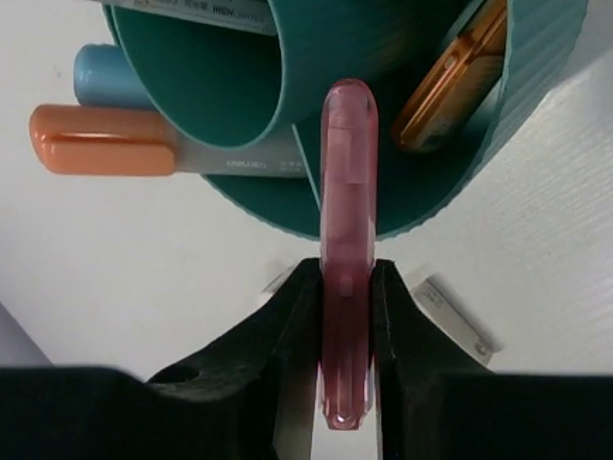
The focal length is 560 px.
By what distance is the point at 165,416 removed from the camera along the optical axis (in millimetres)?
46

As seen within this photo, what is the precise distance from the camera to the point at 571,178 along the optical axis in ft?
0.708

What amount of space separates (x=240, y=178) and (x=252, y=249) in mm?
183

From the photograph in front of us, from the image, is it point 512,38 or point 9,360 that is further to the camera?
point 9,360

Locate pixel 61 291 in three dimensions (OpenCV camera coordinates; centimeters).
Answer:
(-28.6, 7.1, 68.8)

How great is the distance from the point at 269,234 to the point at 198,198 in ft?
0.216

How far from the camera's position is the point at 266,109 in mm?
165

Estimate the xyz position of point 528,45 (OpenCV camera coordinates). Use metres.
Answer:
(0.049, -0.041, 0.116)

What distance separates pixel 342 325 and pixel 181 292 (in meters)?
0.382

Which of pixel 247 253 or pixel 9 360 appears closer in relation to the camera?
pixel 247 253

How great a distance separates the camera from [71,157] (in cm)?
18.7

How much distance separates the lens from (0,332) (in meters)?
0.930

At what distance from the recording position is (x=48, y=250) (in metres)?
0.648

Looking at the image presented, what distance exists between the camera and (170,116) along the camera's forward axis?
161 millimetres

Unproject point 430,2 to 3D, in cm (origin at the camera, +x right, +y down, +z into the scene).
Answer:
(3.8, -7.0, 16.3)

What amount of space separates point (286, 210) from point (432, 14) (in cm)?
8.3

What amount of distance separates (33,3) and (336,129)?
375mm

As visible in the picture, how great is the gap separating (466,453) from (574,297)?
0.241 m

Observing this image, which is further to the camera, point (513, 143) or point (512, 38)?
point (513, 143)

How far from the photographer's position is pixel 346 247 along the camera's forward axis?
12.8cm

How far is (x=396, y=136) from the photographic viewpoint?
19.8 centimetres

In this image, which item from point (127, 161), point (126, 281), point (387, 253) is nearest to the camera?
point (127, 161)

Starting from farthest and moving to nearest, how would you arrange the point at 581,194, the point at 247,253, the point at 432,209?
the point at 247,253 > the point at 581,194 > the point at 432,209
